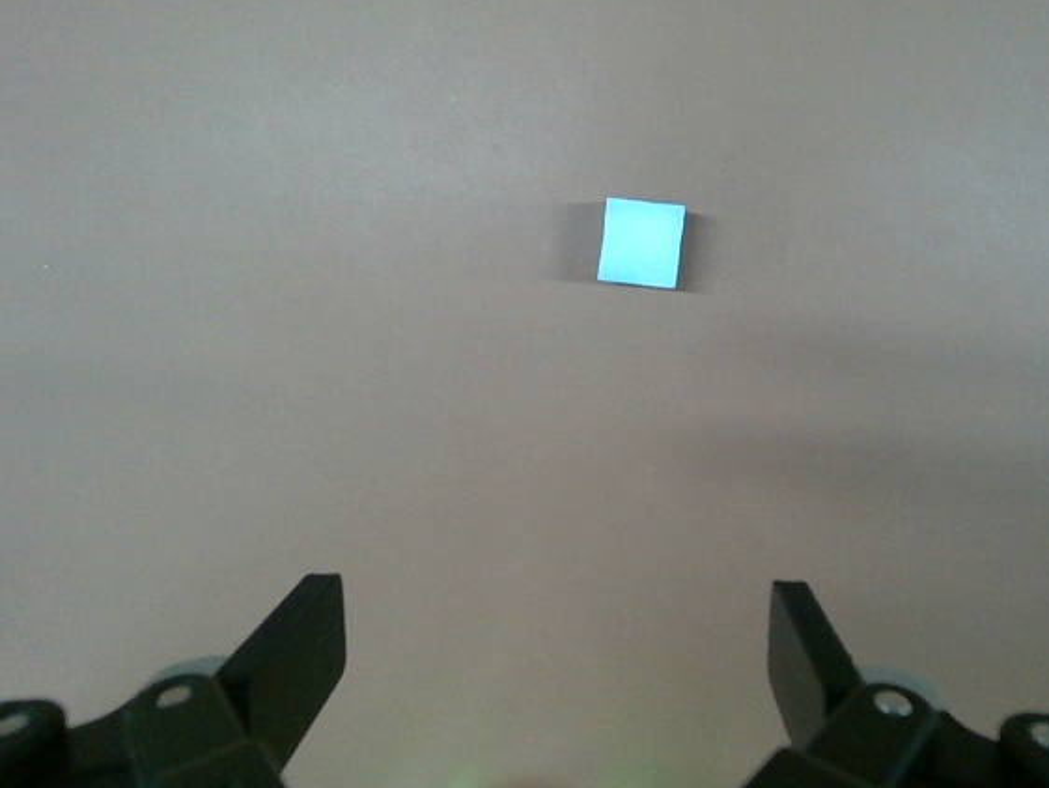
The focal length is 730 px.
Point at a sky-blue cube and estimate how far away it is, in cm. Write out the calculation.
Location: (641, 241)
Edges: (637, 285), (646, 202)
Size in pixels = √((646 - 637)² + (285 - 202)²) = 83 px
Physical size ≈ 6.2 cm
Distance = focal length · physical size / size in pixels = 730 · 6.2 / 83 = 54.5 cm
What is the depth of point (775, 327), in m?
0.604
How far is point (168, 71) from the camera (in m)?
0.596
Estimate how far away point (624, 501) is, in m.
0.629
